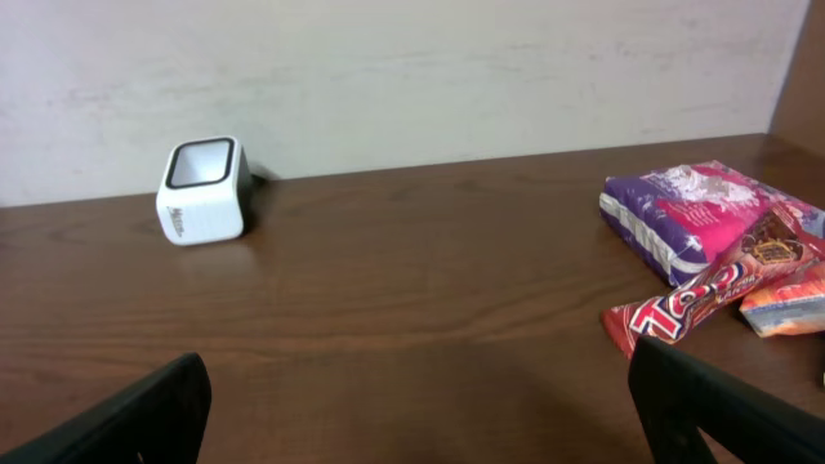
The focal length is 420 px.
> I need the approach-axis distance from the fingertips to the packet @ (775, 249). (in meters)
Approx. 0.195 meters.
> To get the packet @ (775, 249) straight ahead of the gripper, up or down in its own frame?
Move the gripper down.
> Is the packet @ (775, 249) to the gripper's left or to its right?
Easy: right.
